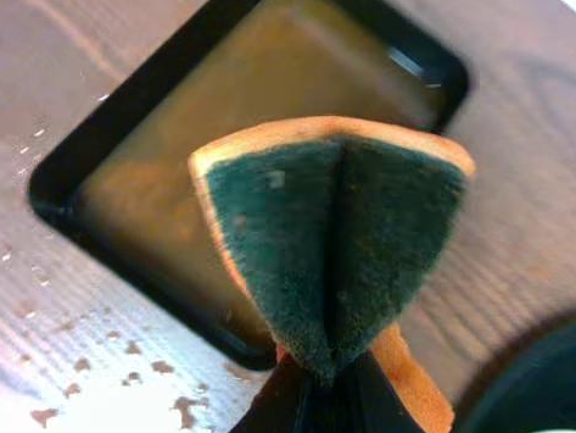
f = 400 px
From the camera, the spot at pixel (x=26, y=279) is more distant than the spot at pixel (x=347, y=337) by 7.7 inches.
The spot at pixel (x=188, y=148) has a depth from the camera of 11.6 inches.
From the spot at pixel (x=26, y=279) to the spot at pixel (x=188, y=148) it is 5.2 inches.
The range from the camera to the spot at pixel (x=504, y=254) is 12.0 inches.
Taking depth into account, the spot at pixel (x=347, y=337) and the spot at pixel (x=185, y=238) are 8.8 inches apart.
